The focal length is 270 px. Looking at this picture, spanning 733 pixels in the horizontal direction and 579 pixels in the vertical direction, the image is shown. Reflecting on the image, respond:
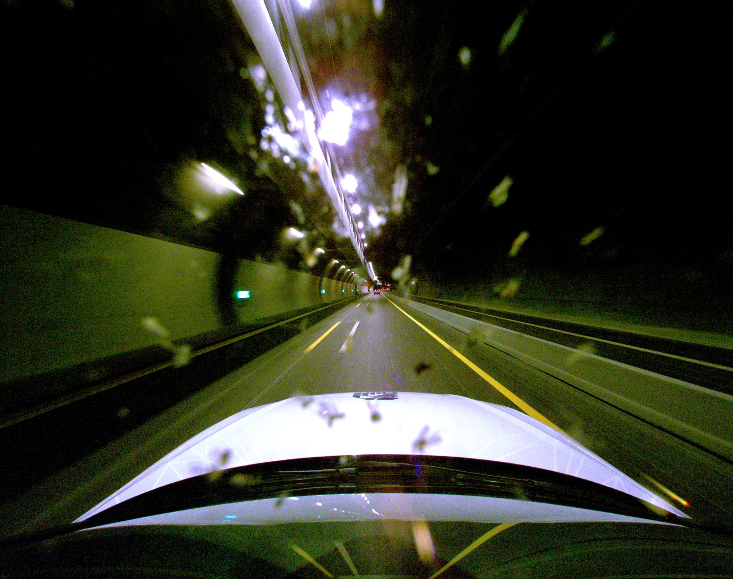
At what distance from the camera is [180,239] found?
28.4 feet

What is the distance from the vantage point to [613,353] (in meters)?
6.29

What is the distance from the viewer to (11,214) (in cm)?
472

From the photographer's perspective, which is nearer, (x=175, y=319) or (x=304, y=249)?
(x=175, y=319)

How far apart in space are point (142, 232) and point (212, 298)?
13.2 feet

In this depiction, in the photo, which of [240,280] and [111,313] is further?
[240,280]

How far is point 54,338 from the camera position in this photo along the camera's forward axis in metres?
5.41

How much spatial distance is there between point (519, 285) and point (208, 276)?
63.4ft

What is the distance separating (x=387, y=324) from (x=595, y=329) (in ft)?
25.0

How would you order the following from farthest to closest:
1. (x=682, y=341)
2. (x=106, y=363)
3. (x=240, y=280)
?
(x=240, y=280) → (x=682, y=341) → (x=106, y=363)

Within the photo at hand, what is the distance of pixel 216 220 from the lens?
32.2 feet

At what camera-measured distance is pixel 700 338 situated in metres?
7.53

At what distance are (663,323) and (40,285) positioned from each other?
57.0ft

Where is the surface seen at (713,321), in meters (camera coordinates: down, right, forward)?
(0.99, 10.36, 8.32)

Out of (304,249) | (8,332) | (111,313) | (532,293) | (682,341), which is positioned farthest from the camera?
(304,249)

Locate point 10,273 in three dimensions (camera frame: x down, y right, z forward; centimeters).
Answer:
(-26, -637, 484)

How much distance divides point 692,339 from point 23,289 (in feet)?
51.2

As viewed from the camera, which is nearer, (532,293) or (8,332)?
(8,332)

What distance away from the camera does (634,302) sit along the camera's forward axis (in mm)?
10968

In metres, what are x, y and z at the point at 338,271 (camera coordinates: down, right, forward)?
(-2.41, -4.88, 40.45)

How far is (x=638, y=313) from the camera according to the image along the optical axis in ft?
35.2

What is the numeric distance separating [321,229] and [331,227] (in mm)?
1064

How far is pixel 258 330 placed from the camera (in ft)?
35.4
